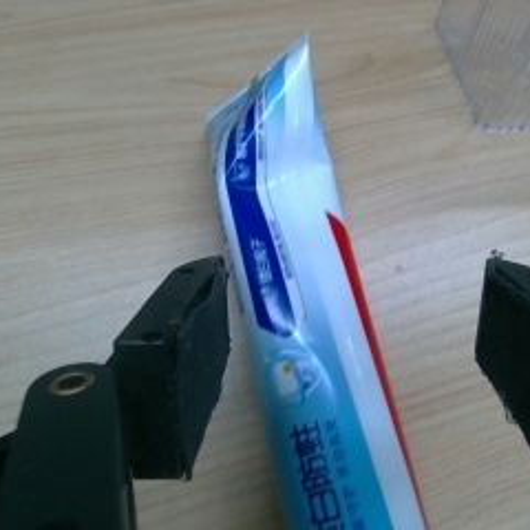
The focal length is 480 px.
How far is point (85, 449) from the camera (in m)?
0.055
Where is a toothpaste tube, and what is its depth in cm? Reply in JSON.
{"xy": [343, 469], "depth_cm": 12.0}
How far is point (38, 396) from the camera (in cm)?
6.4
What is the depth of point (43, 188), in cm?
18.8
